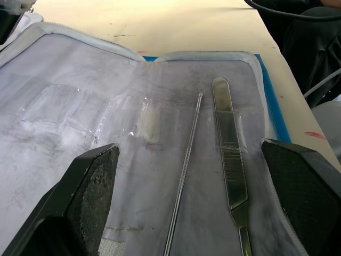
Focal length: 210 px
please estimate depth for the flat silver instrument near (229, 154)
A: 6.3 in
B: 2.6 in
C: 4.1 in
C: 4.1 in
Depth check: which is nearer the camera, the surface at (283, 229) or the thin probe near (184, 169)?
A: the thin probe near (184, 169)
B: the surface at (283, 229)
B: the surface at (283, 229)
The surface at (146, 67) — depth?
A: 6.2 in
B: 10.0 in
A: 6.2 in
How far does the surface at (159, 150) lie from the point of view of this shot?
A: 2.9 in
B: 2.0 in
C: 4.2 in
C: 4.2 in
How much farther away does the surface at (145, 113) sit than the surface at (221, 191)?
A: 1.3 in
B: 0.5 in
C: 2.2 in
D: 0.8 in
A: 1.3 in
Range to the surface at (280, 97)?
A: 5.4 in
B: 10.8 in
A: 5.4 in
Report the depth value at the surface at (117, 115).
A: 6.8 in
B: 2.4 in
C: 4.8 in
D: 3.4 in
C: 4.8 in
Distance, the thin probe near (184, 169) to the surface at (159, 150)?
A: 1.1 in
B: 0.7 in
B: 0.7 in
